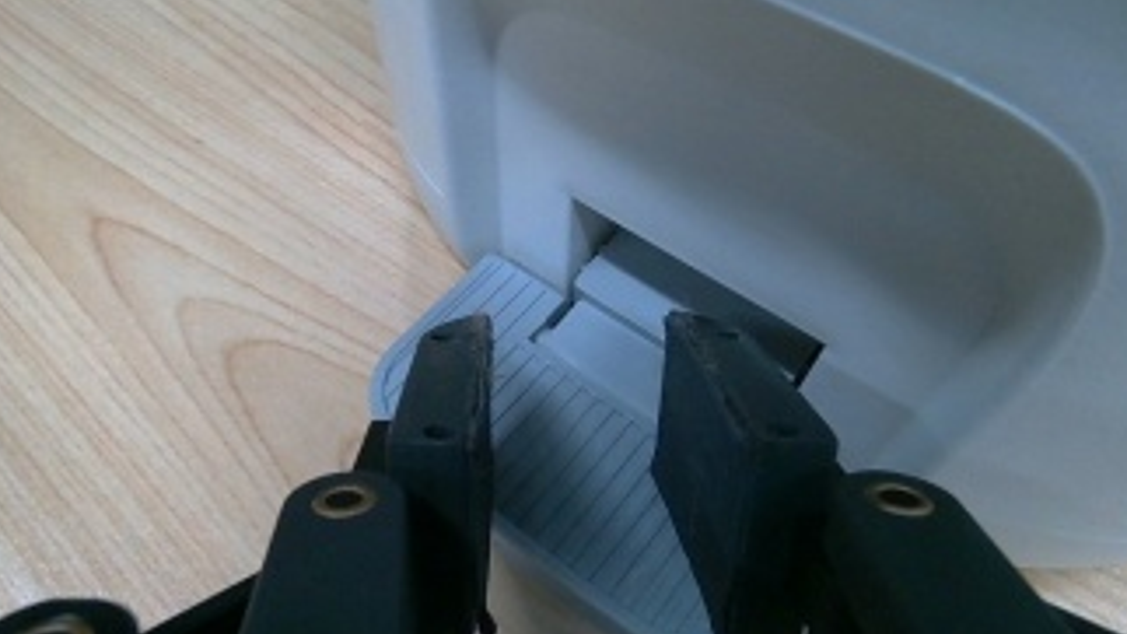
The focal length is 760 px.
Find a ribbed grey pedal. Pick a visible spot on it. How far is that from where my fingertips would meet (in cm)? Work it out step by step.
Where the fingertips would meet: at (577, 401), depth ≈ 11.2 cm
Ribbed grey pedal: at (582, 513), depth ≈ 9.4 cm
Ahead = object depth − fingertip depth = 9.4 − 11.2 = -1.8 cm
Right of the fingertips ≈ -0.1 cm
Down from the fingertips ≈ 1.3 cm
Distance = √(ahead² + right² + down²) = √((-1.8)² + (-0.1)² + 1.3²) = 2.2 cm
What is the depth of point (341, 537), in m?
0.065
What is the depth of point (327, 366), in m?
0.133
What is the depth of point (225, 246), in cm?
14.9
